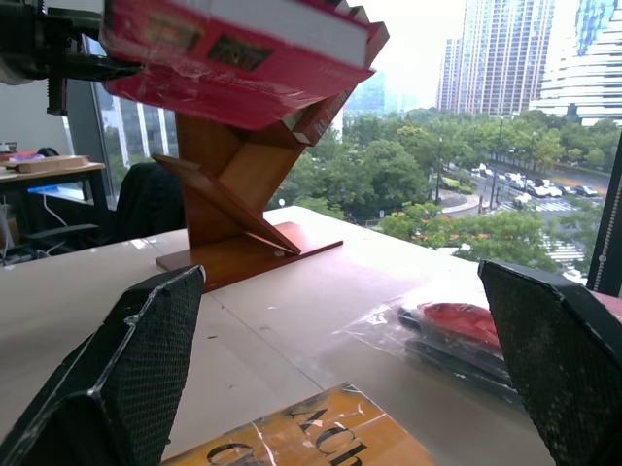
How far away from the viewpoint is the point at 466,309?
0.974ft

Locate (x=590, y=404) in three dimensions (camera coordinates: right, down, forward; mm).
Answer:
(47, 28, 62)

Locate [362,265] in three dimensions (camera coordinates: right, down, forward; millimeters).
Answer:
(83, 47, 558)

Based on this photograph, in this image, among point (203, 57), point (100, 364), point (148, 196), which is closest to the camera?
point (100, 364)

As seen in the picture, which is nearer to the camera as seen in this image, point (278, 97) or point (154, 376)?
point (154, 376)

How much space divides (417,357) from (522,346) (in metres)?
0.270

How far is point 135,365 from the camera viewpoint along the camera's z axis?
0.212 ft

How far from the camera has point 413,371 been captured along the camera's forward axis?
32.3 centimetres

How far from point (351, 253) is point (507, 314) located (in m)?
0.515

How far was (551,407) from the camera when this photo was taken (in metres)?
0.071

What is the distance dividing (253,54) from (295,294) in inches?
11.53

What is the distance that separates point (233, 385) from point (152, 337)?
10.78 inches

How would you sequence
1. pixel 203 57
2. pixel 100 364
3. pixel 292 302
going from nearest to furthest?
pixel 100 364 → pixel 203 57 → pixel 292 302

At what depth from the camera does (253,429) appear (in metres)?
0.233

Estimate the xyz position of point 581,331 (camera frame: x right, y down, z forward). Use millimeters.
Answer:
(47, 17, 63)

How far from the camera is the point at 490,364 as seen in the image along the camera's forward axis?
10.29 inches

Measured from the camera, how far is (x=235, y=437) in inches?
8.95

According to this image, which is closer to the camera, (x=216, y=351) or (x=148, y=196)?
(x=216, y=351)

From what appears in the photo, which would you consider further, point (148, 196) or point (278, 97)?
point (148, 196)

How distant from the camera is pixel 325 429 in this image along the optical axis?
0.228 meters

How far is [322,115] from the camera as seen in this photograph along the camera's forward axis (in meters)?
0.504

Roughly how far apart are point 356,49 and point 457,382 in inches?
10.73

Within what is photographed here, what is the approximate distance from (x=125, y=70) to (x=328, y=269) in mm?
356
